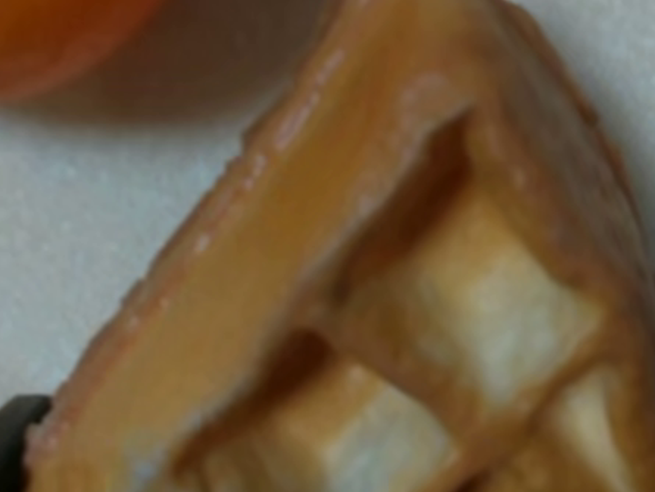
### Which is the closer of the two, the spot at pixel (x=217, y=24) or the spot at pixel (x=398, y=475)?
spot at pixel (x=398, y=475)

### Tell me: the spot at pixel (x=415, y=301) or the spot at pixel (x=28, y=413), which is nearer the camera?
spot at pixel (x=415, y=301)

